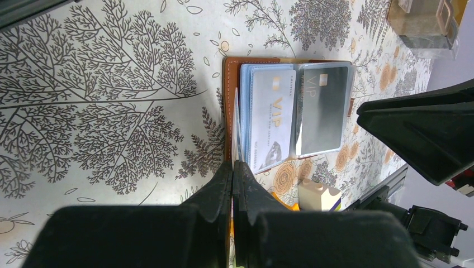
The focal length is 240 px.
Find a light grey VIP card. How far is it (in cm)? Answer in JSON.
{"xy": [274, 82], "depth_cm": 19.9}
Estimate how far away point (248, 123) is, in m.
0.193
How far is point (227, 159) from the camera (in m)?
0.198
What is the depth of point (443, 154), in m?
0.187
